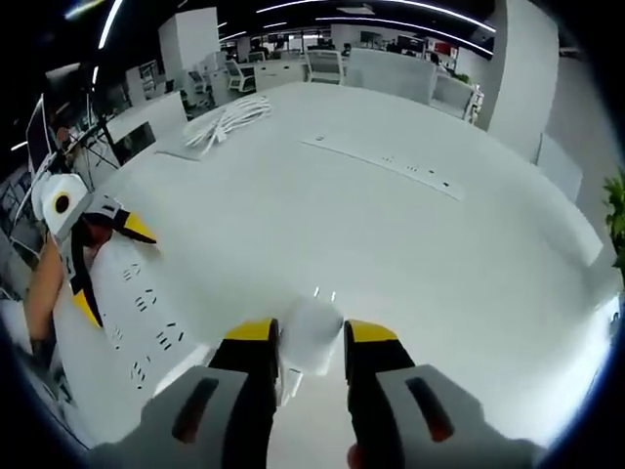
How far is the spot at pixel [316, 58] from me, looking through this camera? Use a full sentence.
From the lens, the spot at pixel [316, 58] is about 1.722 m away.
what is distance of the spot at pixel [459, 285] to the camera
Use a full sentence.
Looking through the camera, the spot at pixel [459, 285] is about 0.162 m away.
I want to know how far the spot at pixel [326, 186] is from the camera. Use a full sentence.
The distance between the lens and the spot at pixel [326, 186] is 0.255 m.
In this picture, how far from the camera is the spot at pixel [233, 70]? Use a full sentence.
The camera's distance to the spot at pixel [233, 70] comes out to 2.315 m.
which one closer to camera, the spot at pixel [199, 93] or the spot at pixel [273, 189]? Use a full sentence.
Looking at the spot at pixel [199, 93] and the spot at pixel [273, 189], the camera sits closer to the spot at pixel [273, 189].
